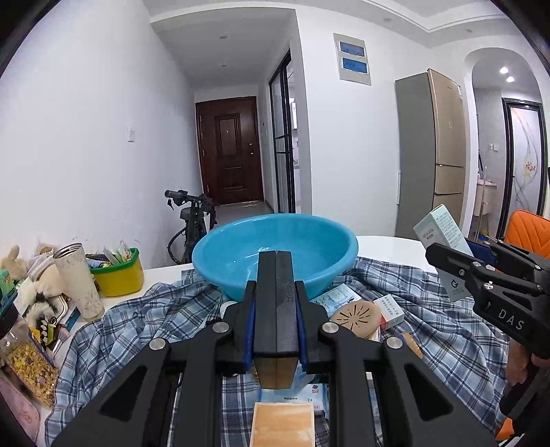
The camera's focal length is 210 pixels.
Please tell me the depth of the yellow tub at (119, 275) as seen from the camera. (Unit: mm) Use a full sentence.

The distance between the lens and the yellow tub at (119, 275) is 390 millimeters.

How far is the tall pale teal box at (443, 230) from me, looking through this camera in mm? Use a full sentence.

The distance from the camera to the tall pale teal box at (443, 230) is 128 millimeters.

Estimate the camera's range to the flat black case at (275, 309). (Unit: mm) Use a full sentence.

The range from the camera to the flat black case at (275, 309) is 95 millimeters.

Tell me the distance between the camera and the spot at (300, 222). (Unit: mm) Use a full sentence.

In camera coordinates, the spot at (300, 222) has a depth of 564 millimeters.

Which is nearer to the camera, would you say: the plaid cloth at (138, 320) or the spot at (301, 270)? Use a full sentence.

Weighing the plaid cloth at (138, 320) against the spot at (301, 270) for camera distance, the nearer is the plaid cloth at (138, 320).

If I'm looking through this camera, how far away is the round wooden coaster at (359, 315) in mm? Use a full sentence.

The estimated depth of the round wooden coaster at (359, 315) from the camera is 274 millimeters.

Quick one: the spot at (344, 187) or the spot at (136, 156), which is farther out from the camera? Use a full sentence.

Checking the spot at (136, 156) against the spot at (344, 187), the farther from the camera turns out to be the spot at (344, 187).

